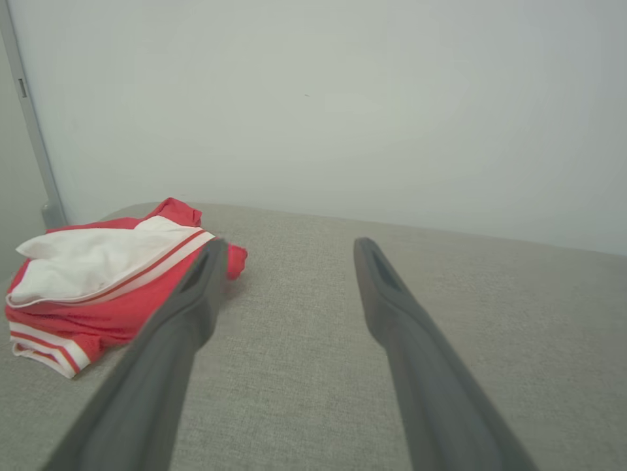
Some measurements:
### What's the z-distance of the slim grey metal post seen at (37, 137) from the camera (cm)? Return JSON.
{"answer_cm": 69.2}

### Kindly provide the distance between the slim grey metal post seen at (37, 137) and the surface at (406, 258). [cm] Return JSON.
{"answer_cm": 84.3}

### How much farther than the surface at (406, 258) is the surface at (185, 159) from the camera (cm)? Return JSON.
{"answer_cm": 28.5}

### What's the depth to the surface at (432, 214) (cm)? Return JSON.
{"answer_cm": 66.9}

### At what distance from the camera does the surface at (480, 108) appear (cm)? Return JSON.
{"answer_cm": 56.2}

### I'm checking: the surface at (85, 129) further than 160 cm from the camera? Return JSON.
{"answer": false}

